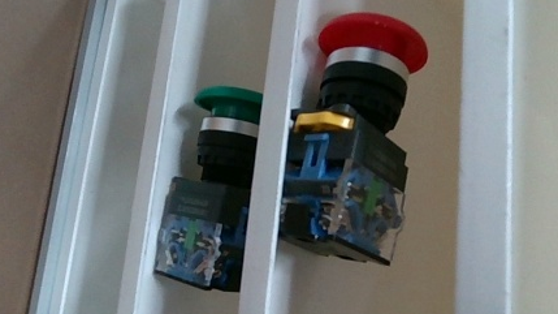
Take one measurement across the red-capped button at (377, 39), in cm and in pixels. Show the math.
Actual size ≈ 3.3 cm
Endpoints: (324, 28), (426, 50)
Size in pixels = √((426 − 324)² + (50 − 28)²) = 104 px
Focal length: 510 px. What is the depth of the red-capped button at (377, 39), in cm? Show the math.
Depth = focal length × actual size ÷ size in pixels = 510 × 3.3 ÷ 104 = 16.2 cm
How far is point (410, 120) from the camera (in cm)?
19.6
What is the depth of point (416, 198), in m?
0.20
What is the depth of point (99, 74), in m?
0.26
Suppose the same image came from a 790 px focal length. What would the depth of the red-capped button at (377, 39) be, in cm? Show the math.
Depth = focal length × actual size ÷ size in pixels = 790 × 3.3 ÷ 104 = 25.1 cm
